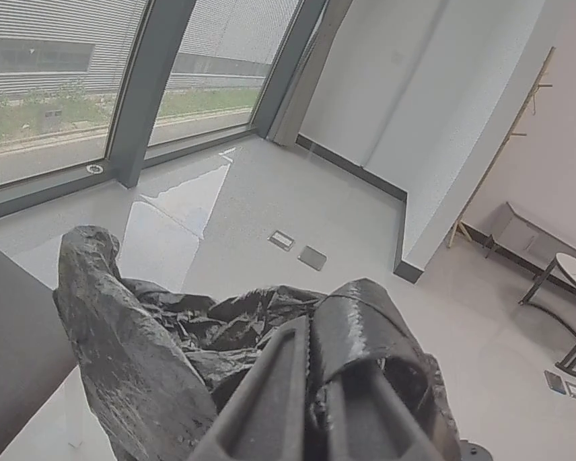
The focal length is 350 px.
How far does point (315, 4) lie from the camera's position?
218.8 centimetres

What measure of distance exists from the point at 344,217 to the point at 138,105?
138.7 cm

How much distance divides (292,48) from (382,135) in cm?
103.3

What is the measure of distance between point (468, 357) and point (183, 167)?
169.5cm

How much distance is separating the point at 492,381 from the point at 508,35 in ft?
6.027

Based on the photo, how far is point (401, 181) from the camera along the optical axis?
2838mm

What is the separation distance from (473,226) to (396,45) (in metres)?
1.619

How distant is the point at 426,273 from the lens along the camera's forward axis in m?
1.995

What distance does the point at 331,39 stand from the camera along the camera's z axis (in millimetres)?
2350

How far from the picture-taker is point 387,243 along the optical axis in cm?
211.3

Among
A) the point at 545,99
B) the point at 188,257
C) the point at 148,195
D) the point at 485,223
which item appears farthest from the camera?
the point at 485,223

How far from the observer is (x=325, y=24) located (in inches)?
88.97

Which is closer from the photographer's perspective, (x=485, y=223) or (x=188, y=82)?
(x=188, y=82)

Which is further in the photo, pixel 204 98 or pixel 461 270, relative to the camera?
pixel 461 270

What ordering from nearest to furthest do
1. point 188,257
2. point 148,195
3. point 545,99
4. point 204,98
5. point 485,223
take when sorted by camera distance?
point 188,257, point 148,195, point 204,98, point 545,99, point 485,223

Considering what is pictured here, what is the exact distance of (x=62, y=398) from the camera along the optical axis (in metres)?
0.729

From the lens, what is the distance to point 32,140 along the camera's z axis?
1046 mm

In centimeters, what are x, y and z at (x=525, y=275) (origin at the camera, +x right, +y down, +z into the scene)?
(192.8, 45.7, 255.0)

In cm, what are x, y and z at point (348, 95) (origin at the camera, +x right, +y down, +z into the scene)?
(50.3, -109.1, 267.7)

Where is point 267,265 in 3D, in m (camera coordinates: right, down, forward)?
(-0.086, 0.149, 1.490)

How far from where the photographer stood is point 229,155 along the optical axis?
221.5 cm

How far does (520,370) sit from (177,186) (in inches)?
75.28

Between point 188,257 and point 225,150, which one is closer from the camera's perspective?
point 188,257
